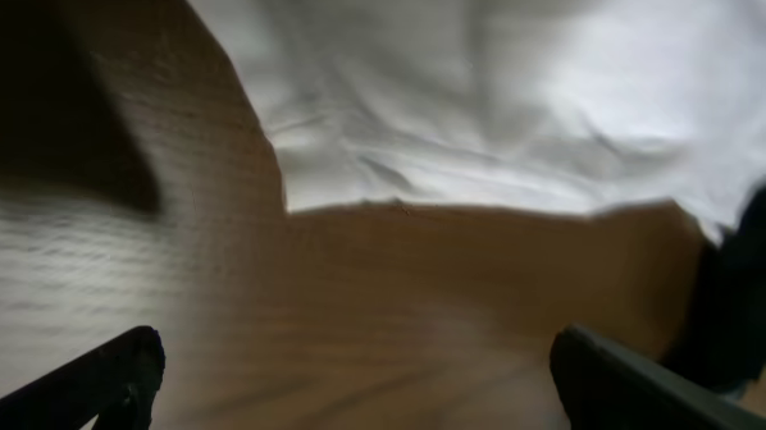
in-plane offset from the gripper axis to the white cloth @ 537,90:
63 mm to the right, 43 mm up
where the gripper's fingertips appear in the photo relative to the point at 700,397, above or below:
above
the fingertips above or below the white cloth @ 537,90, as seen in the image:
below
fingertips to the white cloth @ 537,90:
109 mm
